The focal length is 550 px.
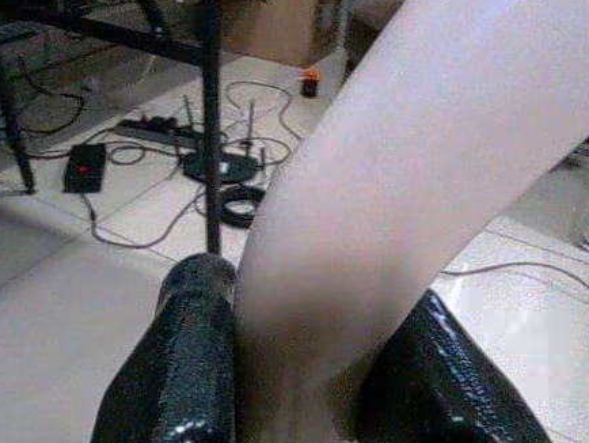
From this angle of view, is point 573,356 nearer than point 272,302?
No

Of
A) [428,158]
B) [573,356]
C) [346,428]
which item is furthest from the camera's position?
[573,356]

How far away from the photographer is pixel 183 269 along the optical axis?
3.31 inches

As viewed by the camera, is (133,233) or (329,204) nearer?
(329,204)

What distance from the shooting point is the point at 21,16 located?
0.905m

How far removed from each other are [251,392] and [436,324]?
26mm

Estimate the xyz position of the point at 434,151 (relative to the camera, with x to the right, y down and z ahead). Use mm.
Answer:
(14, -7, 57)

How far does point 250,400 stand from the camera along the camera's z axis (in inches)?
2.91

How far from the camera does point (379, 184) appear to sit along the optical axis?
2.29 inches

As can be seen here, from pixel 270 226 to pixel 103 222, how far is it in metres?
1.128

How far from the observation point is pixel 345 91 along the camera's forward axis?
63 millimetres

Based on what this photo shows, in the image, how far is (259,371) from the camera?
70 millimetres

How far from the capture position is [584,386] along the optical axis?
91.6 centimetres

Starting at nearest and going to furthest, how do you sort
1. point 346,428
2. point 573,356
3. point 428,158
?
1. point 428,158
2. point 346,428
3. point 573,356

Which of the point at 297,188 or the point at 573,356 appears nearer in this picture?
the point at 297,188

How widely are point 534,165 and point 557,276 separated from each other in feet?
3.895

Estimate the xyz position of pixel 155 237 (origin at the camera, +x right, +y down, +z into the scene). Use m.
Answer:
(-0.282, 0.032, 1.098)

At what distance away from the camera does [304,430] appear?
0.075 meters

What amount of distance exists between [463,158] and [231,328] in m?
0.035

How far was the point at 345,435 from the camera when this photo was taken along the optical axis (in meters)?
0.081

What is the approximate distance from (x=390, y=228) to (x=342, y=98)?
0.016m

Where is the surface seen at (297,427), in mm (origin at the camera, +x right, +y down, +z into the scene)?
(0, 28, 74)

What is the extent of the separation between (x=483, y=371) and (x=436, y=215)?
0.061ft
